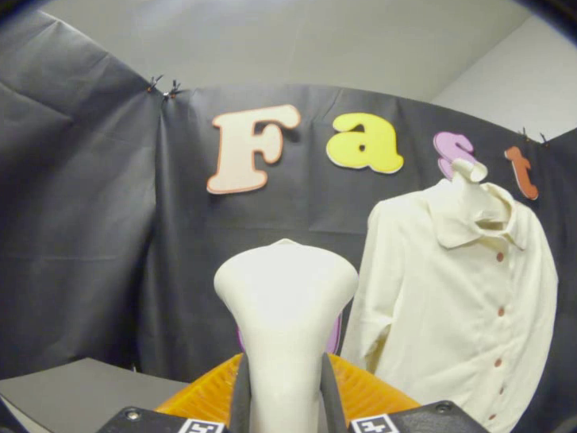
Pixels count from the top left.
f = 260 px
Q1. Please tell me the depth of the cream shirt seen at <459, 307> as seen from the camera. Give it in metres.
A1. The cream shirt seen at <459, 307> sits about 0.270 metres away.

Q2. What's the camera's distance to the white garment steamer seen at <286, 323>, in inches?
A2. Its depth is about 4.9 inches.

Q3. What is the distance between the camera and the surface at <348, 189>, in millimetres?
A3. Its depth is about 690 millimetres.

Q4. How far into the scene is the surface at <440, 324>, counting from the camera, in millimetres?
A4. Estimated at 260 millimetres.

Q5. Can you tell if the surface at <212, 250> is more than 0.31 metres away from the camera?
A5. yes

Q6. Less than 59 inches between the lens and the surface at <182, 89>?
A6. yes

